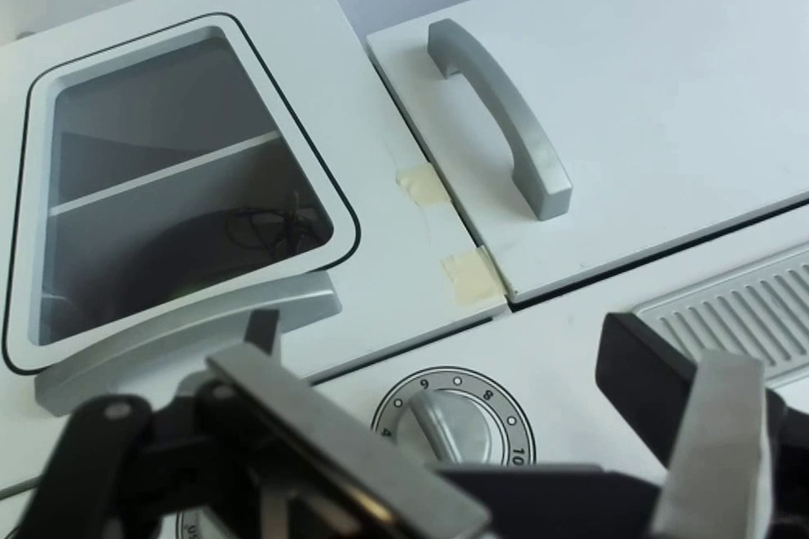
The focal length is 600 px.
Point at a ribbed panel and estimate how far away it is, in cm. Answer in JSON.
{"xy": [783, 302], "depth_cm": 22.2}
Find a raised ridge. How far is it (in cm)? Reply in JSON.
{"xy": [436, 426], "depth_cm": 20.8}
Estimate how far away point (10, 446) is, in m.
0.238
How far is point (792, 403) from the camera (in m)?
0.203
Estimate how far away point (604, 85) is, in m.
0.282
